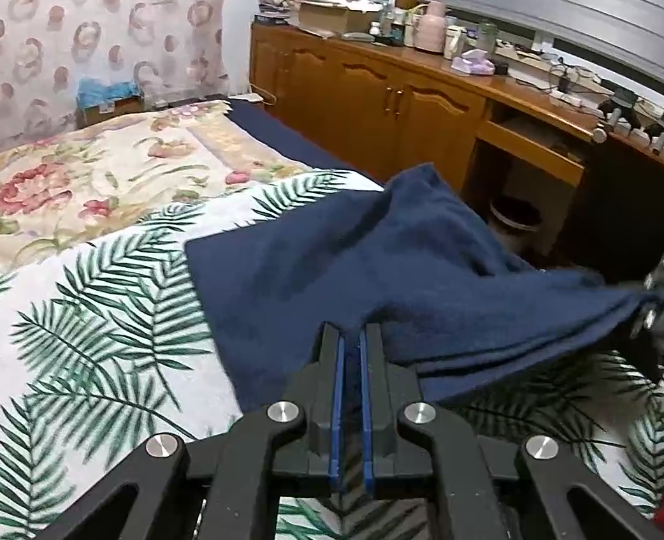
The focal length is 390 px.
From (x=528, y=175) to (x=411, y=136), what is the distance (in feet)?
1.657

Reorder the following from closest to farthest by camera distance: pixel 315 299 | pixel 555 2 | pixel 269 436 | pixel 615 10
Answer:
pixel 269 436 < pixel 315 299 < pixel 615 10 < pixel 555 2

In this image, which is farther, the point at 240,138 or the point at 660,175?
the point at 240,138

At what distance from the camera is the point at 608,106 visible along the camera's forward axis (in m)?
0.985

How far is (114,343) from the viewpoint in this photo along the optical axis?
0.771 ft

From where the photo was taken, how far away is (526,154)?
42.93 inches

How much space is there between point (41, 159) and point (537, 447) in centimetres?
125.4

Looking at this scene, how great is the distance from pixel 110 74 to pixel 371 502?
2.001m

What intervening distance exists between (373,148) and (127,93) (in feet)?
3.780

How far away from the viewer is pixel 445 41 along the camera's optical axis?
1408mm

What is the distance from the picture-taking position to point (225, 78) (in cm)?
189.9

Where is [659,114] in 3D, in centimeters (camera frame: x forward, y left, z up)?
(91.3, -111.1, 50.7)

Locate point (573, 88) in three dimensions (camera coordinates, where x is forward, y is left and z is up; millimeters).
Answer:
(1150, -896, 663)

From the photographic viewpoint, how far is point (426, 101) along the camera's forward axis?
1.280 meters

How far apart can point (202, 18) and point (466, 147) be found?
1458 millimetres

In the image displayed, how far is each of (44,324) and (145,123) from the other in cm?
108.7

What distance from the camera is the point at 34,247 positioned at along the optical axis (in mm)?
610

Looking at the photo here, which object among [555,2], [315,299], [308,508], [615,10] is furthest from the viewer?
[555,2]

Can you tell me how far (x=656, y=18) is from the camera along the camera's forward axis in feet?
2.704

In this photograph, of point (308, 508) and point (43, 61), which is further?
point (43, 61)

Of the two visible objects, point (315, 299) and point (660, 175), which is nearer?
point (315, 299)

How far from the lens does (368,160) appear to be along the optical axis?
160.3 centimetres

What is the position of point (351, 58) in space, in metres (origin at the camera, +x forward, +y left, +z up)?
(1.457, -0.072, 0.863)
